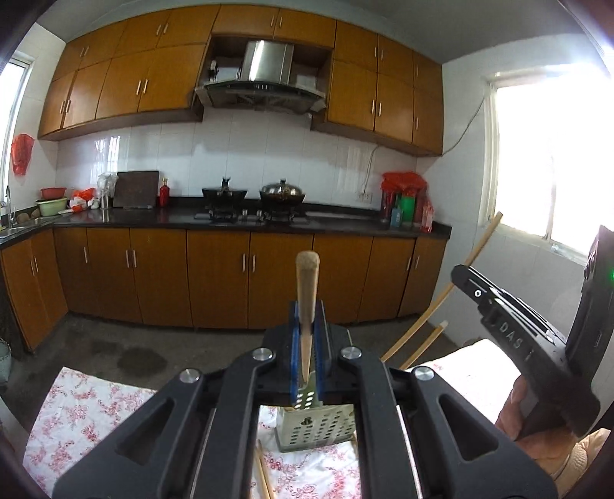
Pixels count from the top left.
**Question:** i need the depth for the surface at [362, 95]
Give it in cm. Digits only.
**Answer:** 141.9

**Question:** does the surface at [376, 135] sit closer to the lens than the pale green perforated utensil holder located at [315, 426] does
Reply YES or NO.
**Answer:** NO

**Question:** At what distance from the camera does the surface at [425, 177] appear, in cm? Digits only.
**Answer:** 197.6

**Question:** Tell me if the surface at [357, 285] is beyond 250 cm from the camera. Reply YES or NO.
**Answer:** NO

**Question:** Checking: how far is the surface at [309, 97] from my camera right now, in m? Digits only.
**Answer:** 1.291

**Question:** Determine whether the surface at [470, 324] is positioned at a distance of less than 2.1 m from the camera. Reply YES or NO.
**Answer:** YES

